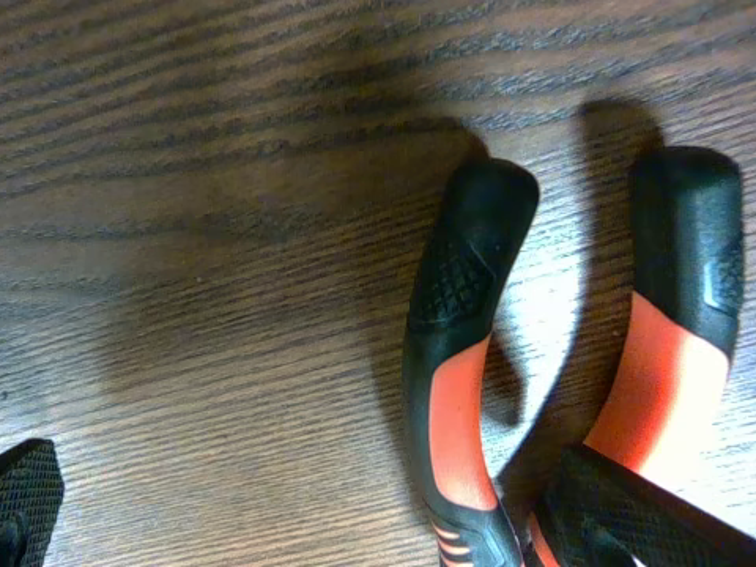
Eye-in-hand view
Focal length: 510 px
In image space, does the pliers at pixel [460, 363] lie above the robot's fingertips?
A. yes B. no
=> A
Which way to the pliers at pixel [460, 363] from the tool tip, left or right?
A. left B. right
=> B
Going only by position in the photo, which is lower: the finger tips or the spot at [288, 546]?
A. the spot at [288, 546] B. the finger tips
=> A
